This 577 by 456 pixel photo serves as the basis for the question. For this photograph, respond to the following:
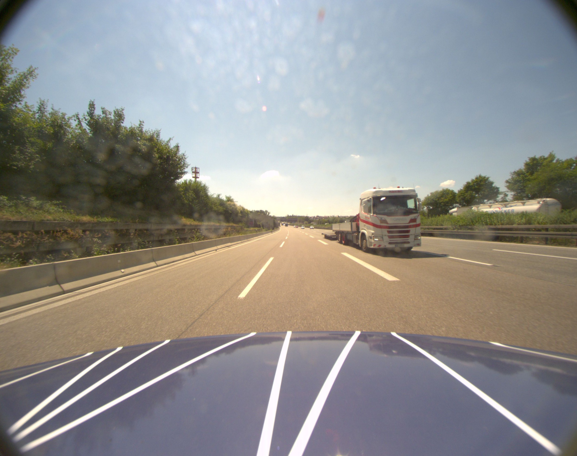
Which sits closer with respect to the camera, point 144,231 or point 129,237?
point 129,237

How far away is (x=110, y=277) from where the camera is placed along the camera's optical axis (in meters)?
6.72

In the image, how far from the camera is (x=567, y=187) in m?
30.3

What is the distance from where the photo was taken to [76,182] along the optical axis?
8.91 m

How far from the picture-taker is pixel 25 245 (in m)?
5.68

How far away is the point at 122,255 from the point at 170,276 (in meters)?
2.85

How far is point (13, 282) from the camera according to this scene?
176 inches

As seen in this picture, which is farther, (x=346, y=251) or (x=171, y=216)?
(x=171, y=216)

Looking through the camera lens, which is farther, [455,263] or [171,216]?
[171,216]

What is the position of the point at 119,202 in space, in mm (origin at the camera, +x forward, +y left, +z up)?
(11209, 9403, 1513)

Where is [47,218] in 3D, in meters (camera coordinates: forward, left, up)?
(6.67, 7.98, 0.39)

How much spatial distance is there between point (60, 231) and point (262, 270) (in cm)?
672

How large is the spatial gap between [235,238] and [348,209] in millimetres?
12049

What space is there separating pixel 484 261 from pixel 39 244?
50.9ft

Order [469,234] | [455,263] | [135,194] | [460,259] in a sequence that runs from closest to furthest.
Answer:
[455,263], [460,259], [135,194], [469,234]

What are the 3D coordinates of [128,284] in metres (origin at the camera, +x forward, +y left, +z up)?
(6.59, 5.23, -1.75)

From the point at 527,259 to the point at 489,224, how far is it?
29.4 ft

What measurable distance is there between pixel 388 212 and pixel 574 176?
35.5 metres

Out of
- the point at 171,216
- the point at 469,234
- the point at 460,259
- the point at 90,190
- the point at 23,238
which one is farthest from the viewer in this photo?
the point at 469,234

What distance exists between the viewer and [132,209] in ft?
38.7

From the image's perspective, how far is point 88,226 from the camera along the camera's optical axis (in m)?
7.44

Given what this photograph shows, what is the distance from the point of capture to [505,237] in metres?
13.9

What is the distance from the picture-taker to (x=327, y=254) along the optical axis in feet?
38.8
